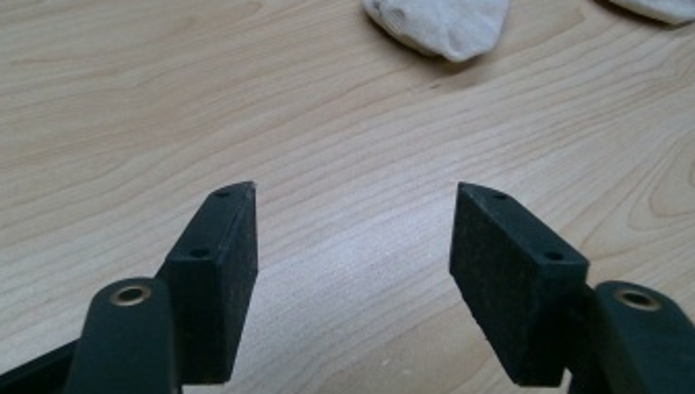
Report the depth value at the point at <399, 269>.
Looks like 16.7 cm.

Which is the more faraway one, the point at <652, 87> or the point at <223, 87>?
The point at <652, 87>, by depth.

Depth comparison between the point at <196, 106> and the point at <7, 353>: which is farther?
Looks like the point at <196, 106>.

